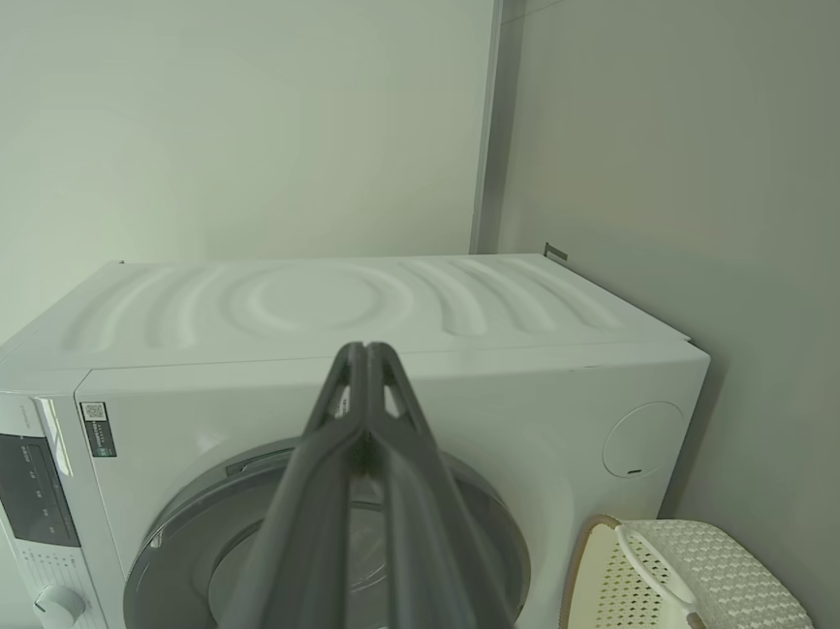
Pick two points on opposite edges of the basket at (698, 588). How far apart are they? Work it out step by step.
Real size ≈ 24.5 cm
Edges: (565, 588), (785, 588)
Apparent size = 785 - 565 = 220 px
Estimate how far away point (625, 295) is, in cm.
74.1
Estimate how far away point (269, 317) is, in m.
0.632
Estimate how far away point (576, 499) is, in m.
0.603
